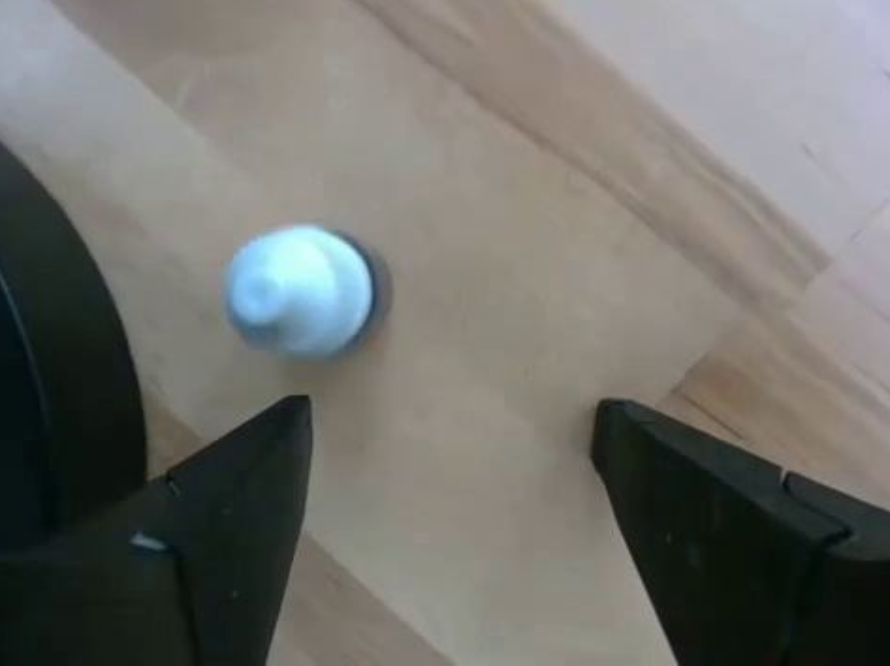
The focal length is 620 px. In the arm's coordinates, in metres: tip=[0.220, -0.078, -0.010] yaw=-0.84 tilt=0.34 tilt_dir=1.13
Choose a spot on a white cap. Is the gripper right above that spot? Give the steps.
White cap: pixel (298, 279)
Spot straight below the gripper: (472, 425)
Gap right in the image ≈ -0.018 m
Gap up in the image ≈ 0.025 m
Image right, in the arm's axes = (cos(yaw), sin(yaw)) = (cos(-0.84), sin(-0.84)) = (0.667, -0.745)
Image up, in the arm's axes = (-sin(yaw), cos(yaw)) = (0.745, 0.667)
Move = gap right · image right + gap up · image up = -0.018 · (0.667, -0.745) + 0.025 · (0.745, 0.667) = (0.007, 0.030) m
New position = tip + move = (0.220, -0.078) + (0.007, 0.030) = (0.227, -0.048) m
Distance to move = √(0.007² + 0.030²) = 0.031 m
Lined up (within 0.02 m)? 0.031 ≥ 0.02, so no
